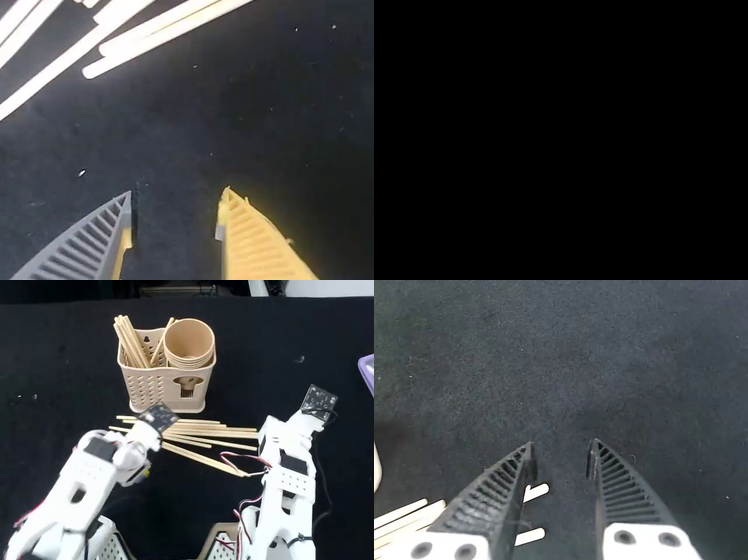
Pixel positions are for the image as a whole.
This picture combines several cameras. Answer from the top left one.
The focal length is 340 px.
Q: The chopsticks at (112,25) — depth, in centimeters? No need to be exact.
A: Roughly 16cm.
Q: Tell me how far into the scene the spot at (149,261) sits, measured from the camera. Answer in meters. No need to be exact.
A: Its depth is about 0.18m.
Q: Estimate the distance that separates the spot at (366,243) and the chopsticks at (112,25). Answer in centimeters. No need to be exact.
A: 16cm
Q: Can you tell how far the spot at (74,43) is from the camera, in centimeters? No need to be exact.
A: About 16cm.
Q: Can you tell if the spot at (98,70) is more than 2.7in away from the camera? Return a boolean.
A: true
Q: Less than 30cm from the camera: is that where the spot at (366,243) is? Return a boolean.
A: true
